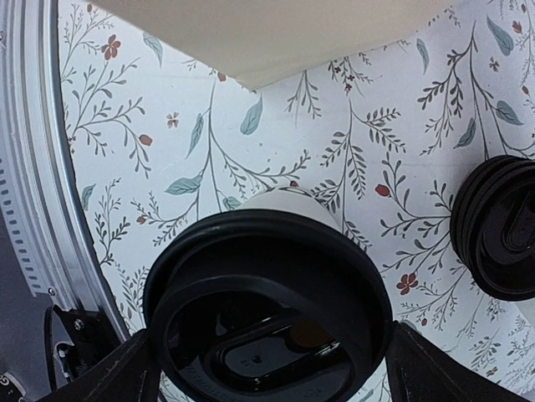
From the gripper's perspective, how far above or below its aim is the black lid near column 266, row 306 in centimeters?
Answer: Up by 2.1 centimeters
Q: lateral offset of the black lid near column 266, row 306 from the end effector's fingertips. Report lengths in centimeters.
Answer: Left by 0.2 centimeters
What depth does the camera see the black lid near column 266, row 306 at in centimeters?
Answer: Approx. 8.4 centimeters
